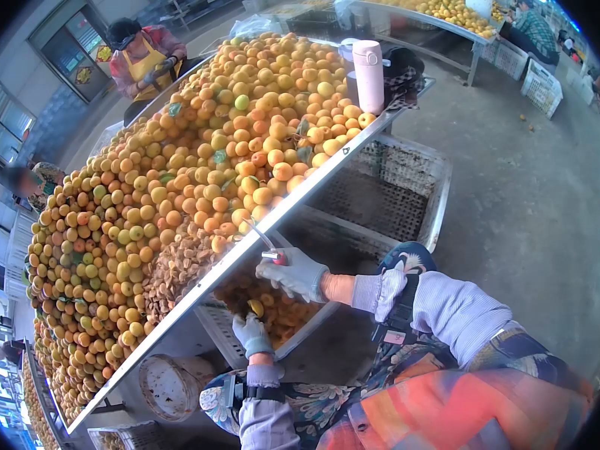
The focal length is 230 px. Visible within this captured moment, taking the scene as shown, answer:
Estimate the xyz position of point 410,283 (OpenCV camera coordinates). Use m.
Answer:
(0.155, 0.080, 0.289)

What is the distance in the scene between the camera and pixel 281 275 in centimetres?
34.5

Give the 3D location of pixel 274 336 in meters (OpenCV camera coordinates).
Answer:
(-0.072, 0.324, 0.610)

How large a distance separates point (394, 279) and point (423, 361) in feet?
0.610

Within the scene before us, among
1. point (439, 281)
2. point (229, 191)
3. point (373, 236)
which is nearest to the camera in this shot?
point (439, 281)

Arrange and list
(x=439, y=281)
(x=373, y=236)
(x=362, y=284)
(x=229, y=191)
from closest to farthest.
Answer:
(x=439, y=281), (x=362, y=284), (x=229, y=191), (x=373, y=236)

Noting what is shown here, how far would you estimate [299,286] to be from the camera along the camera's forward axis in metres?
0.333

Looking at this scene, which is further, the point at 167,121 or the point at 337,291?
the point at 167,121

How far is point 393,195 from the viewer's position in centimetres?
87.6

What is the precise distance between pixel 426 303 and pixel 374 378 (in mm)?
225

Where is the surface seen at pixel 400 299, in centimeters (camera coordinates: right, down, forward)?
(14.0, 10.1, 28.5)

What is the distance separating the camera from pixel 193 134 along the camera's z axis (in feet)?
2.059

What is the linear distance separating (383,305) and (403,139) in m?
0.589

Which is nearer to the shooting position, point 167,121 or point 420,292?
point 420,292

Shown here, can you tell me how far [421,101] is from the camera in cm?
106.6

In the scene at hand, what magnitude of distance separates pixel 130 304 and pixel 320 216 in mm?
573

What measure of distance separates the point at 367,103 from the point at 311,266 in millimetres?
429

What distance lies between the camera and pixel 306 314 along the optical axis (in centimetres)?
64.9

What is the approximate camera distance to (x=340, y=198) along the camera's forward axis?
91.8cm

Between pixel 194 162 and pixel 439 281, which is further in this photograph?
pixel 194 162

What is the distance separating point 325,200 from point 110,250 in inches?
30.85

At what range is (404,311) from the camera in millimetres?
281

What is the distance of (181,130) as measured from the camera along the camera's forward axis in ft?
1.984
